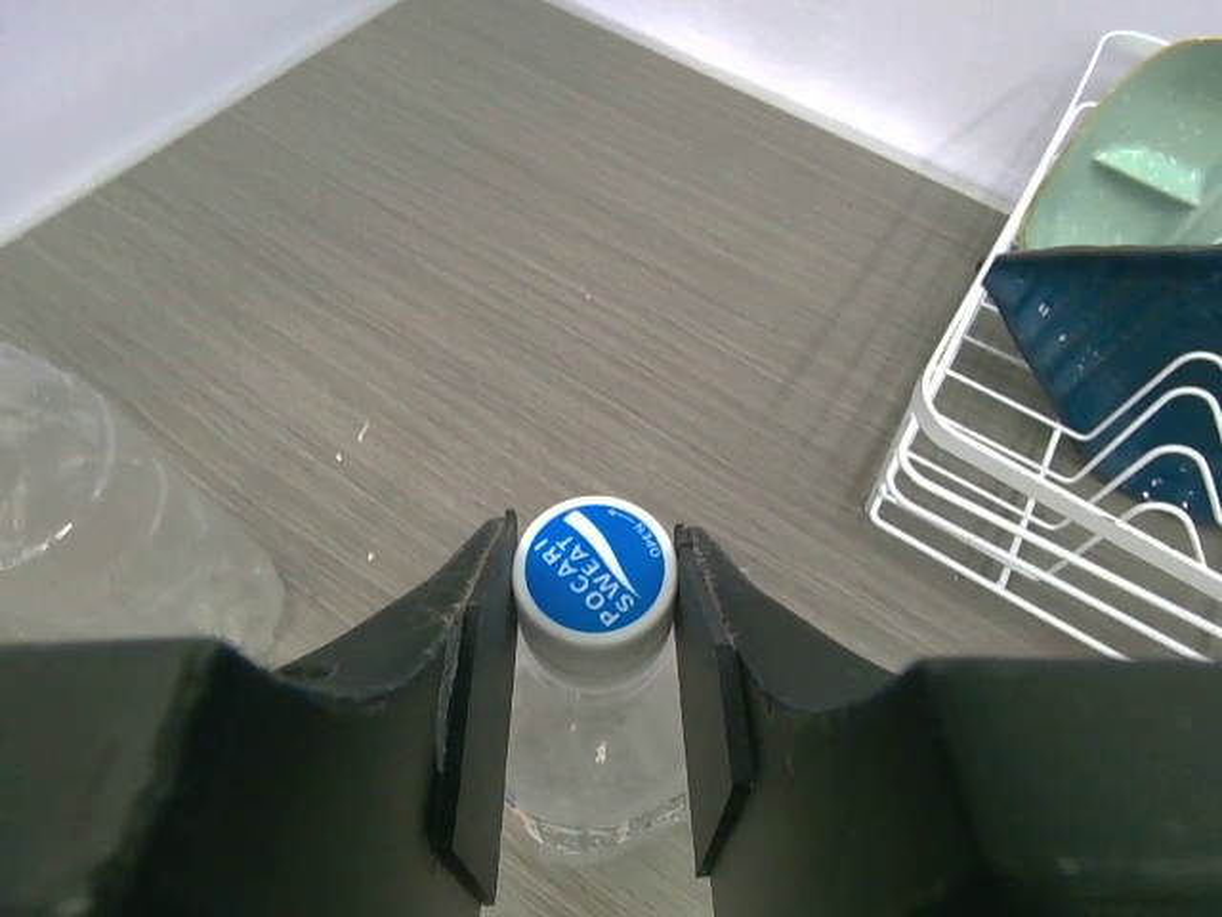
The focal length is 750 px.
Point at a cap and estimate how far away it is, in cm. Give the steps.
Location: (596, 558)
Opposite edges: (594, 497), (594, 675)
Size in pixels = 675 - 497 = 178 px
True size: about 3.1 cm
Depth = focal length * true size / size in pixels = 750 * 3.1 / 178 = 13.1 cm
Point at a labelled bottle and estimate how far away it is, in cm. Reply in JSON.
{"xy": [596, 782], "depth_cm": 15.8}
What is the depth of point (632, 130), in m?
0.498
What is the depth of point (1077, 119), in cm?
37.0
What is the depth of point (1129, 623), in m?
0.331
